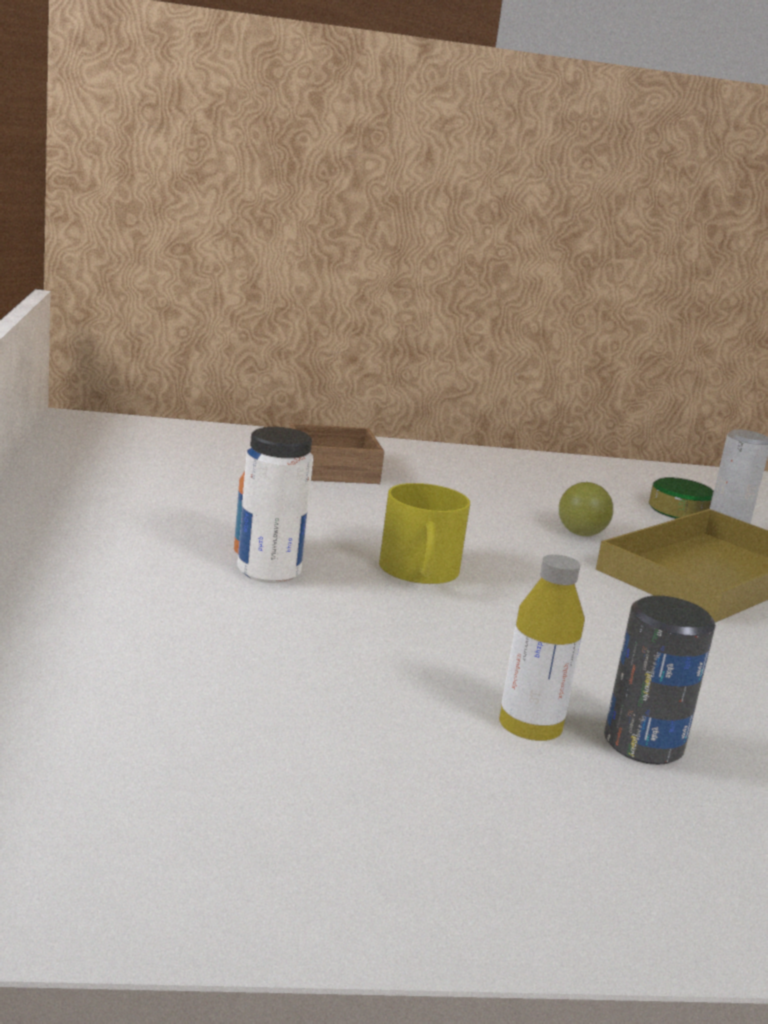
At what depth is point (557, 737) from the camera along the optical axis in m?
0.920

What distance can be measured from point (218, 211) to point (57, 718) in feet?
3.152

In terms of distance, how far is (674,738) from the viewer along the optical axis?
88.9 cm

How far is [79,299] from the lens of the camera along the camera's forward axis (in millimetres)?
1641

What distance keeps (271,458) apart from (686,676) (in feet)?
1.462

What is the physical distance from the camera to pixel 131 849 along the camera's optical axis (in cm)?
72.4

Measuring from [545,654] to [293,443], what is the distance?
347 mm

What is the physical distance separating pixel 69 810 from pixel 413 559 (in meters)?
0.508

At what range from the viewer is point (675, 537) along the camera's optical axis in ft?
4.535

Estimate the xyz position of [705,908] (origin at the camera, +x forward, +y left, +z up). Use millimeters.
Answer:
(738, -211, -260)

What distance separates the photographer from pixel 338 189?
1.622 m

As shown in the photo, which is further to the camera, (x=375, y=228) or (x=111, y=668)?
(x=375, y=228)

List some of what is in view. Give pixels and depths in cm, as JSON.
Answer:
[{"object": "jar", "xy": [275, 504], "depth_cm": 110.3}, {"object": "tray", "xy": [696, 555], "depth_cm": 135.6}]

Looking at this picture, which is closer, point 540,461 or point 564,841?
point 564,841

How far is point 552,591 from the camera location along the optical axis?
34.64 inches

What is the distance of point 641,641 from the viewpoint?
871 millimetres

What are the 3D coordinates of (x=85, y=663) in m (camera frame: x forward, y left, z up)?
(0.941, 0.249, -0.127)

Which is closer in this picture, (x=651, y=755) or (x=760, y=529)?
(x=651, y=755)
